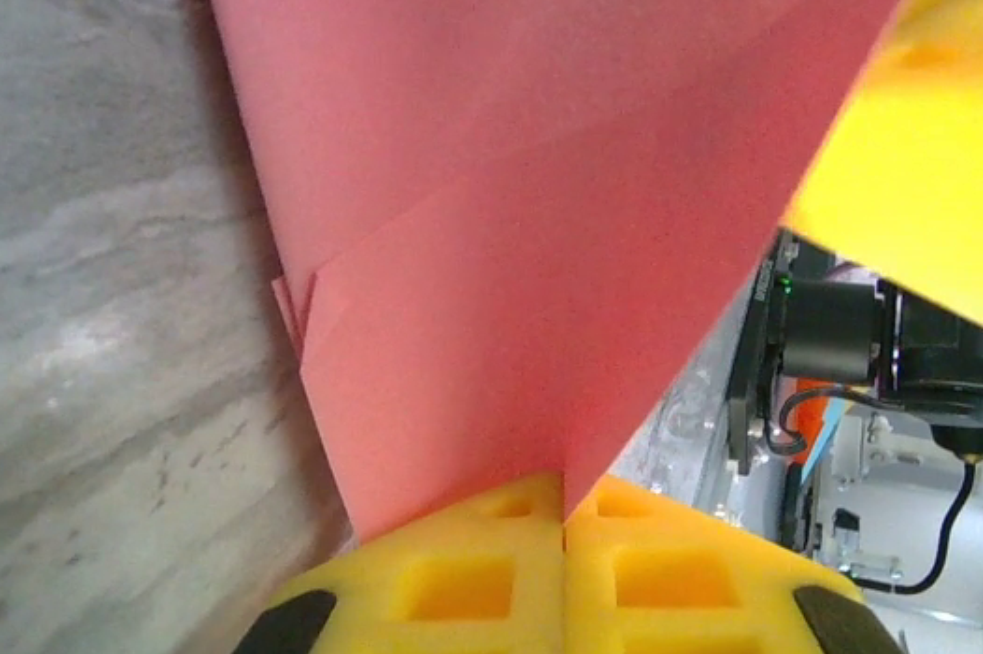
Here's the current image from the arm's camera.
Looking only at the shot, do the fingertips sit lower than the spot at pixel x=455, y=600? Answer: No.
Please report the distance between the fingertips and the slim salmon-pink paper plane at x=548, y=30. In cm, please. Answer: Distance is 6.1 centimeters.
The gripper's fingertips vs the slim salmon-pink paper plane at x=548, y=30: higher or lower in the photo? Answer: In the photo, the gripper's fingertips appear lower than the slim salmon-pink paper plane at x=548, y=30.
